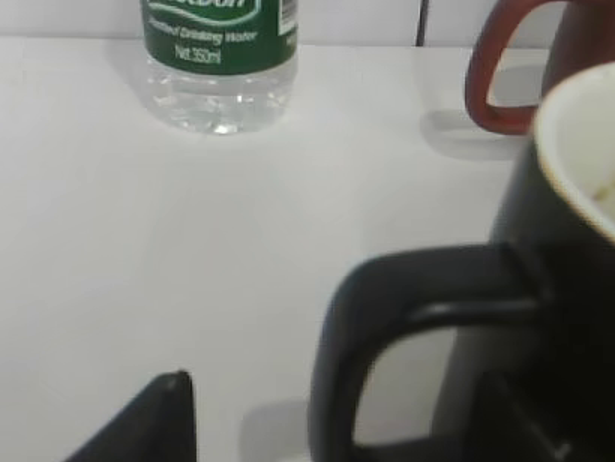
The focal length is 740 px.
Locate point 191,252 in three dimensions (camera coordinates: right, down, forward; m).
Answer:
(-0.036, 0.007, 0.226)

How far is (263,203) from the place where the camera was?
249 mm

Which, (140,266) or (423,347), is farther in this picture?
(140,266)

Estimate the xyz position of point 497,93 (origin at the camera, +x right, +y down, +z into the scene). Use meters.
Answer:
(0.084, -0.061, 0.327)

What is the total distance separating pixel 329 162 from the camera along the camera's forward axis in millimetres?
272

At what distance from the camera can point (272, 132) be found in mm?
288

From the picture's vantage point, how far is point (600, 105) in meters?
0.14

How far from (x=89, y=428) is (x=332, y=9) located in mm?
243

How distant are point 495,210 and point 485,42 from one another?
0.06 m

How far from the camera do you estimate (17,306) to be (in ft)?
0.67

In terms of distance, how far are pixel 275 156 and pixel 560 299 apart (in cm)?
17.8

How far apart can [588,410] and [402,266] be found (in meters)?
0.03

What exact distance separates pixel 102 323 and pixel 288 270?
0.181 feet

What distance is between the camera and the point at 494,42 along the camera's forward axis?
0.25 meters

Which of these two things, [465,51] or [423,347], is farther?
[465,51]

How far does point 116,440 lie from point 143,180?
172 mm

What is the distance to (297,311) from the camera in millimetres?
206

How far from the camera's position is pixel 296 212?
246mm

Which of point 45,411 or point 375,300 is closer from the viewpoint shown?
point 375,300

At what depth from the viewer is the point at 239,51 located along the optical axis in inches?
10.34

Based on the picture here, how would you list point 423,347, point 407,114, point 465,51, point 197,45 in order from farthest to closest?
point 465,51 → point 407,114 → point 197,45 → point 423,347

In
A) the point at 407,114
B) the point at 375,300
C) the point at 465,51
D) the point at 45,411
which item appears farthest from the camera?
the point at 465,51

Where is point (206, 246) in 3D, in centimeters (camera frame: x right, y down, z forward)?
(-3.1, 0.5, 22.8)
